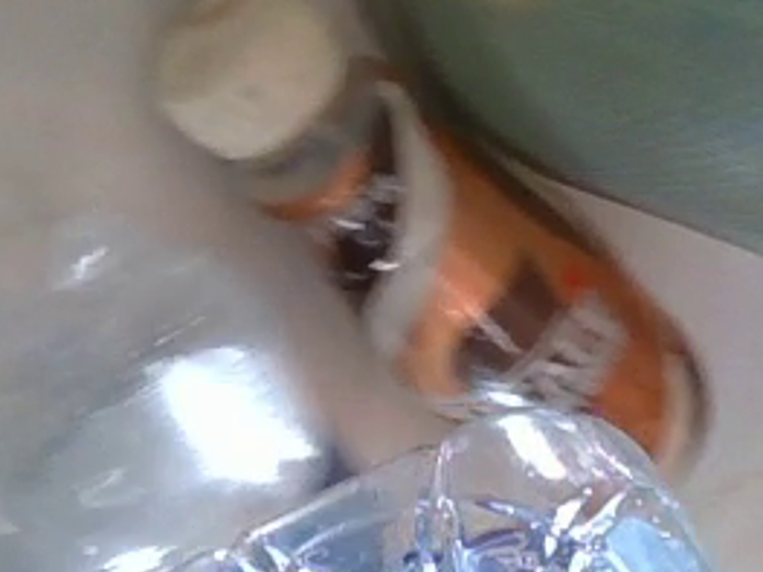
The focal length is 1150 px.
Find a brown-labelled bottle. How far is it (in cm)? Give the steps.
Position in the image: (480, 288)
Opposite edges: (362, 319), (495, 169)
Apparent size = √((495 − 362)² + (319 − 169)²) = 200 px
Actual size ≈ 4.1 cm
Distance = focal length × actual size ÷ apparent size = 1150 × 4.1 ÷ 200 = 23.6 cm
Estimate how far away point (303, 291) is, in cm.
26.0
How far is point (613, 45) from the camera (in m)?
0.203
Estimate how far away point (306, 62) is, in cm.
20.0
